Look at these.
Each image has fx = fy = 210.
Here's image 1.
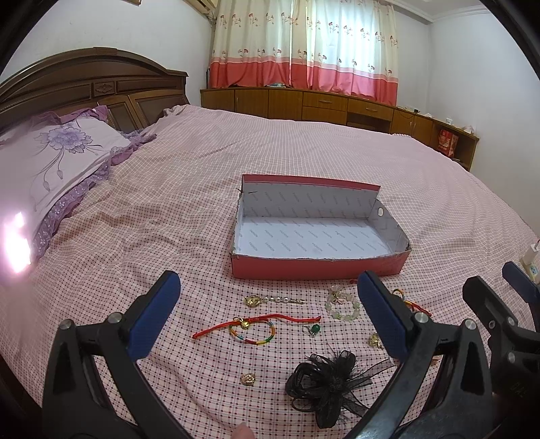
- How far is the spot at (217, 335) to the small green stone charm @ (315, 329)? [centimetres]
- ~11.0 centimeters
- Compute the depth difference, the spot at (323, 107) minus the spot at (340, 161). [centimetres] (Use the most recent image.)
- ~133.6 centimeters
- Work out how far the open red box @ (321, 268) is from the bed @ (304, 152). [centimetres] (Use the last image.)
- ~56.9 centimeters
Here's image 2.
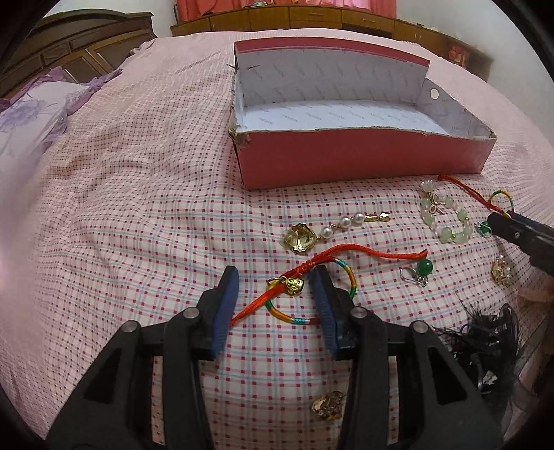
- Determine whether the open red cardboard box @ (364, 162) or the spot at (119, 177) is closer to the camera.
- the open red cardboard box @ (364, 162)
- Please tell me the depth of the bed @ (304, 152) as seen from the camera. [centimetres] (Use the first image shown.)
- ~73.6 centimeters
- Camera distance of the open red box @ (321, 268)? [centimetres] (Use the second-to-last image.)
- ~26.0 centimeters
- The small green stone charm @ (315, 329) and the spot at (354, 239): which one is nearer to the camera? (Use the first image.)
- the small green stone charm @ (315, 329)
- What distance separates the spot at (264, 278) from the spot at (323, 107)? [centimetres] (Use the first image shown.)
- ~224.3 centimeters
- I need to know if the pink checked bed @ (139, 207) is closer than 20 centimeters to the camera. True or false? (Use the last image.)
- true
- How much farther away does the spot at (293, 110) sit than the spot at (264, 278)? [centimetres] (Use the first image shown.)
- ~178.0 centimeters
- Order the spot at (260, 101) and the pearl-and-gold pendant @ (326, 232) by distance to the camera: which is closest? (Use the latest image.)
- the pearl-and-gold pendant @ (326, 232)
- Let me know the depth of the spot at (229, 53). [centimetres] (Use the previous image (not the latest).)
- ~187.4 centimeters
